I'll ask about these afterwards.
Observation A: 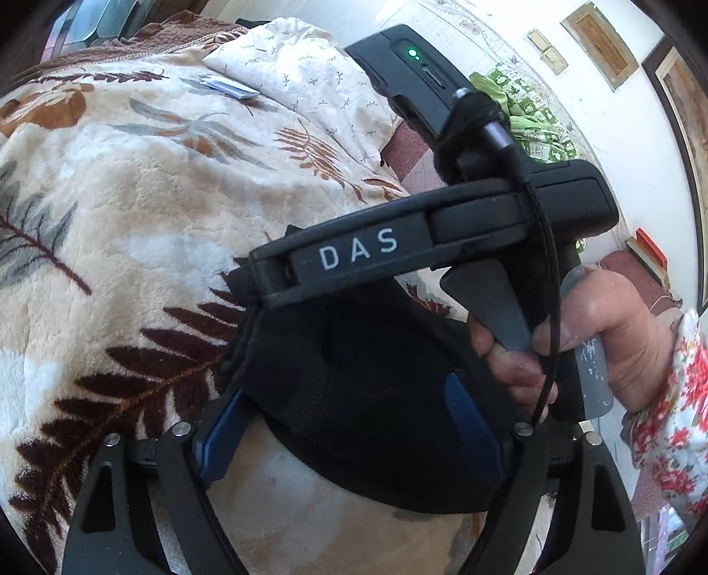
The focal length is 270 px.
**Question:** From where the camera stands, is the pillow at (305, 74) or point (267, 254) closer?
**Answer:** Point (267, 254).

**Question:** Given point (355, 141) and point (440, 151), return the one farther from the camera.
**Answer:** Point (355, 141).

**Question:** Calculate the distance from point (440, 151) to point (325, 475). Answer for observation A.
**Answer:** Roughly 140 millimeters.

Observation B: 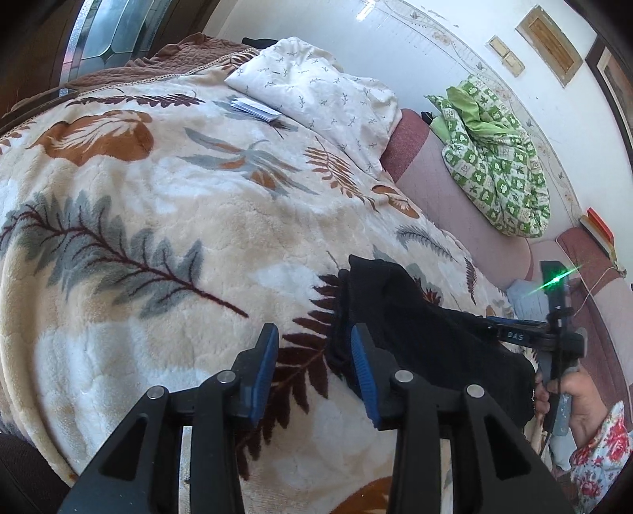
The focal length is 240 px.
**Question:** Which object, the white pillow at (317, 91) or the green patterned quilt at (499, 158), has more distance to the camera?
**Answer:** The green patterned quilt.

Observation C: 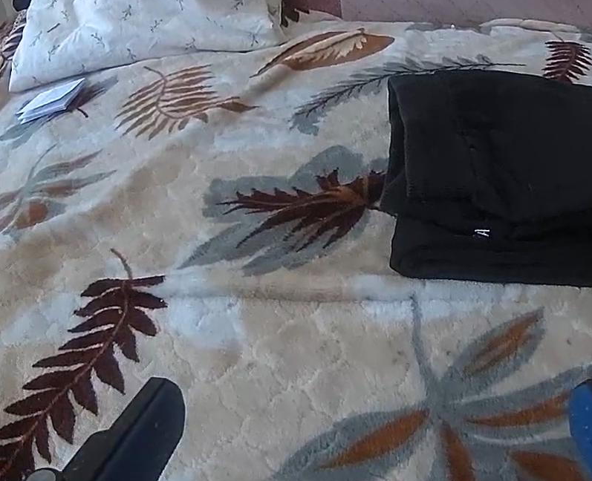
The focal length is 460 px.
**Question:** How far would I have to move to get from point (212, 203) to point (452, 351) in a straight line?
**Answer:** Roughly 193 millimeters.

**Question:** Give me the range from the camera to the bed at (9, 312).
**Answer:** Roughly 254 millimeters.

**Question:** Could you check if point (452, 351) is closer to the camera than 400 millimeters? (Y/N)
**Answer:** Y.

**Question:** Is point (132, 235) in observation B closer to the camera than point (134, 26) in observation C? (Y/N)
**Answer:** Y.

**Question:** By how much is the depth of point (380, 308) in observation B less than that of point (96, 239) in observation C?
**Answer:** 113 millimeters.

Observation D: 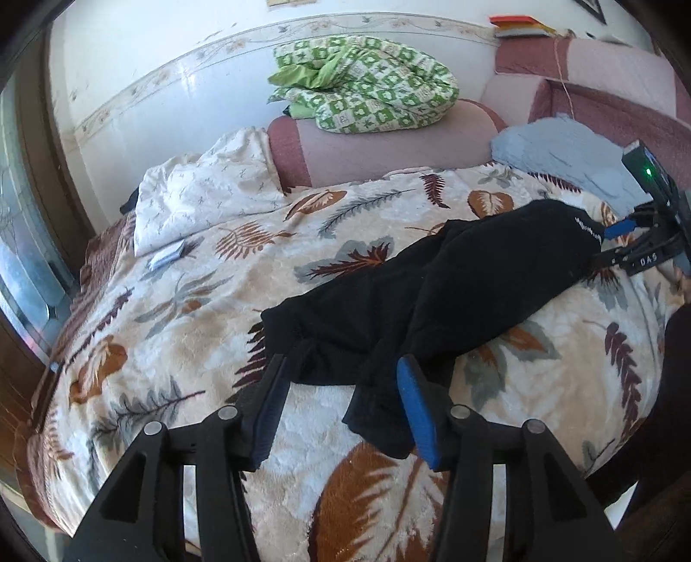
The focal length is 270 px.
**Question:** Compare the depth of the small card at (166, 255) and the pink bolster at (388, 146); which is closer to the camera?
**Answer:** The small card.

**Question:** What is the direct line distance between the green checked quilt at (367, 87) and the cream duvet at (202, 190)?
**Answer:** Roughly 478 millimeters.

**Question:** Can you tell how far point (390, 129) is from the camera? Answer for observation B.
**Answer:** Roughly 542 millimeters.

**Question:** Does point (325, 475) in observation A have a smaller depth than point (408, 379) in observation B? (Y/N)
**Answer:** N.

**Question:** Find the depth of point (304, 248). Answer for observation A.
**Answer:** Roughly 77 millimeters.

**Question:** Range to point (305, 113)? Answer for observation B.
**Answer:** Roughly 413 millimeters.

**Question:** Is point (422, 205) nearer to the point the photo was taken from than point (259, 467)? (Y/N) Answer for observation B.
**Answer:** N.

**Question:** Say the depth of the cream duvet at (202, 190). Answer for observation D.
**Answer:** Roughly 513 millimeters.

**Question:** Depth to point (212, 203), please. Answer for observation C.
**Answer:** Roughly 321 millimeters.

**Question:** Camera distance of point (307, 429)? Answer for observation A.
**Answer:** Roughly 105 millimeters.

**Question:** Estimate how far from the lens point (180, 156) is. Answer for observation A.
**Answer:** Roughly 126 millimeters.

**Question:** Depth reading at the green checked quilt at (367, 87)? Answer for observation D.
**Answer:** Roughly 526 millimeters.

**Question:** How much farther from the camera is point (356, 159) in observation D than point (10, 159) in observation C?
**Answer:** 223 millimeters.

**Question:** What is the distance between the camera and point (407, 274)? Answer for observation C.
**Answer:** Roughly 245 millimeters.

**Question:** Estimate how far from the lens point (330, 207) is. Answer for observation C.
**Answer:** Roughly 297 millimeters.

